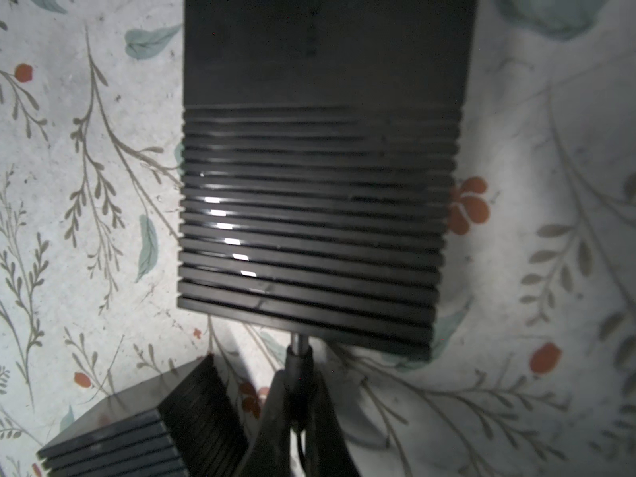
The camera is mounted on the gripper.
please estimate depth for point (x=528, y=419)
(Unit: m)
The camera is 0.085 m from point (x=528, y=419).

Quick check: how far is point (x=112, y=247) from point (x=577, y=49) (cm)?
Around 16.4 cm.

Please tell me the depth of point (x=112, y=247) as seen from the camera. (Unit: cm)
10.8 cm, roughly.

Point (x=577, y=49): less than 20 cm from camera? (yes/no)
yes

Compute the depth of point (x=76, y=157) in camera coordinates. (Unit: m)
That's 0.107 m.

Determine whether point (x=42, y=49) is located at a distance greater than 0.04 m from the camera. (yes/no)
yes

